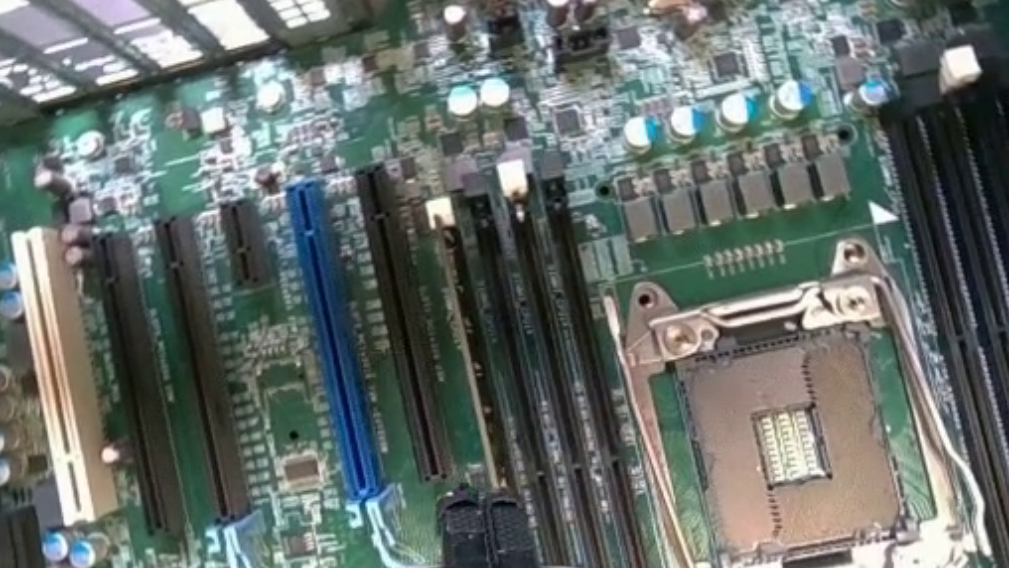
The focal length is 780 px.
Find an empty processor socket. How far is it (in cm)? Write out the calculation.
Position in the image: (781, 443)
Opposite edges: (765, 343), (817, 554)
Size in the image = sqrt((817 - 765)**2 + (554 - 343)**2) = 217 px
Physical size ~ 5.8 cm
Distance = focal length * physical size / size in the image = 780 * 5.8 / 217 = 20.8 cm
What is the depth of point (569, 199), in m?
0.210
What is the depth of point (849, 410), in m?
0.209
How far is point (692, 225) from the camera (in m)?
0.211
